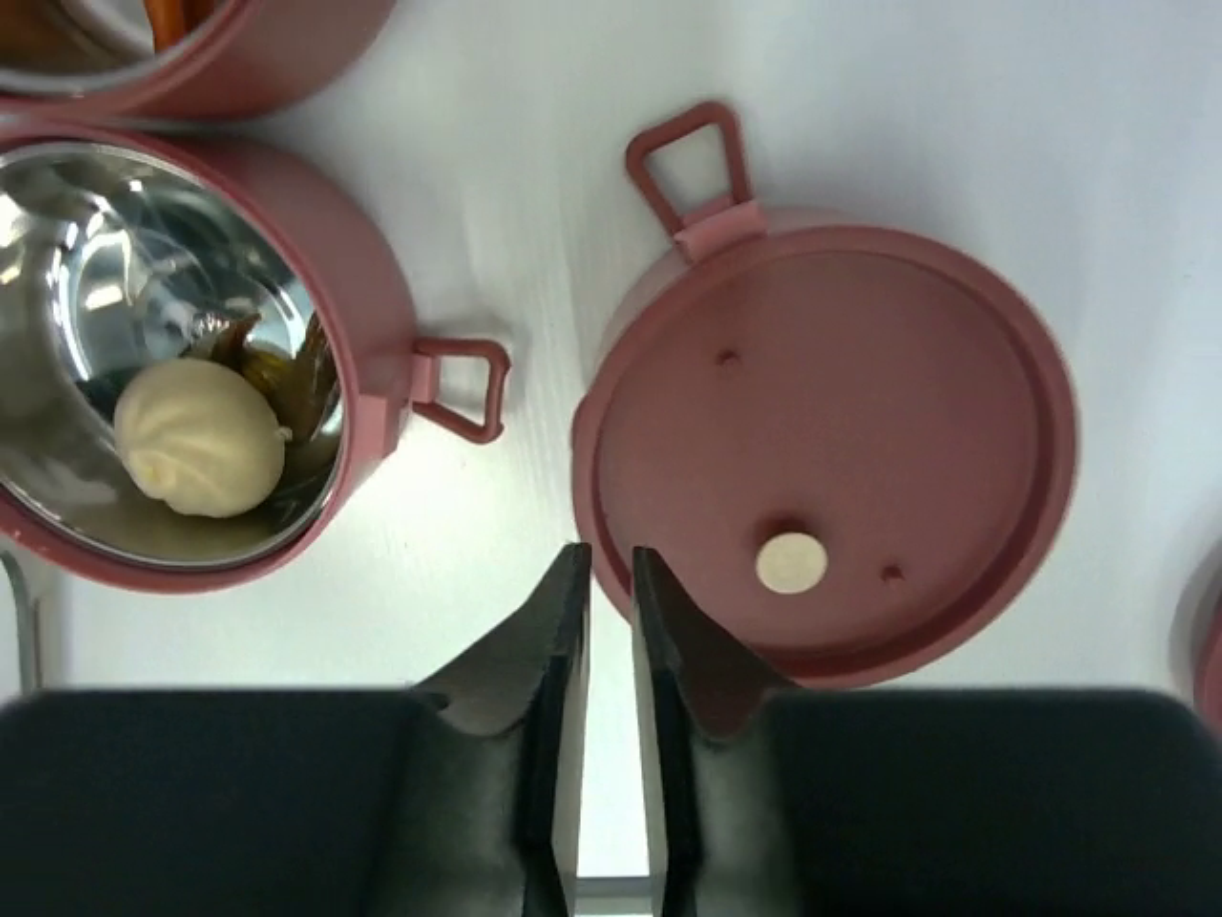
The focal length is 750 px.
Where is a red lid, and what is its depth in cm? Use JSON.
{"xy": [829, 421], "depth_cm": 21.5}
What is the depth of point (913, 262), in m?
0.197
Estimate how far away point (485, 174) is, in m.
0.253
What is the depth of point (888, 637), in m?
0.239
